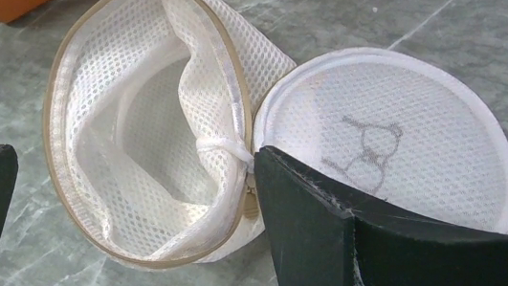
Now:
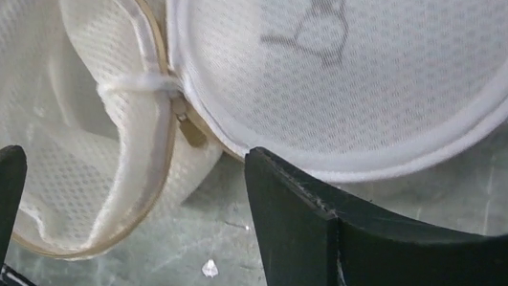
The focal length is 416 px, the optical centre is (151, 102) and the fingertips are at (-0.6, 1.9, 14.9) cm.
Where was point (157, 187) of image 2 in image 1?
[228, 234]
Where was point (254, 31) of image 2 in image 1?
[317, 152]
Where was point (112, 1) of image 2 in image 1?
[223, 84]
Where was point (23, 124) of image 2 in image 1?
[96, 143]
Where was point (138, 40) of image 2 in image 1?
[234, 119]
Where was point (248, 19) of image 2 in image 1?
[314, 143]
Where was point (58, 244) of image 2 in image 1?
[120, 248]
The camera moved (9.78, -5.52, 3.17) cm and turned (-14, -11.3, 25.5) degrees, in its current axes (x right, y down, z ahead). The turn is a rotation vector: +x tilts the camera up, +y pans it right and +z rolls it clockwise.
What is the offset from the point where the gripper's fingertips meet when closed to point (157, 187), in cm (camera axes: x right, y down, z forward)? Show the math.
Match in image 1: (228, 234)
Lens distortion: small
With the camera's turn undone = (228, 234) rotated by (14, 11.3, -25.5) degrees = (340, 71)
Shift in x = 340 - 157 = 183 px
Pixels from centre = 340 - 151 = 189 px
Depth = (focal length * move right - pixels from centre * move ahead) / shift = (416 * 9.78 - 189 * 3.17) / 183 = (4068.48 - 599.13) / 183 = 3469.35 / 183 = 19.0 cm
Right of the camera = (x - centre x) * depth / focal length = (157 - 151) * 19.0 / 416 = 0.3 cm
Down from the camera = (y - centre y) * depth / focal length = (187 - 102) * 19.0 / 416 = 3.9 cm
Offset = (right, down, depth) - fingertips = (0.3, 3.9, 19.0) - (-0.6, 1.9, 14.9) = (0.9, 2.0, 4.1) cm
If I closed now, would that point be between the fingertips? no
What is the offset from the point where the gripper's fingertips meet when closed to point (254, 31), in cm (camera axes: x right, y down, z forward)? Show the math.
Match in image 1: (317, 152)
Lens distortion: small
With the camera's turn undone = (317, 152) rotated by (14, 11.3, -25.5) degrees = (407, -54)
Shift in x = 407 - 254 = 153 px
Pixels from centre = 407 - 151 = 256 px
Depth = (focal length * move right - pixels from centre * move ahead) / shift = (416 * 9.78 - 256 * 3.17) / 153 = (4068.48 - 811.52) / 153 = 3256.96 / 153 = 21.3 cm
Right of the camera = (x - centre x) * depth / focal length = (254 - 151) * 21.3 / 416 = 5.3 cm
Down from the camera = (y - centre y) * depth / focal length = (31 - 102) * 21.3 / 416 = -3.6 cm
Offset = (right, down, depth) - fingertips = (5.3, -3.6, 21.3) - (-0.6, 1.9, 14.9) = (5.9, -5.5, 6.4) cm
If I closed now, would that point be between the fingertips? no
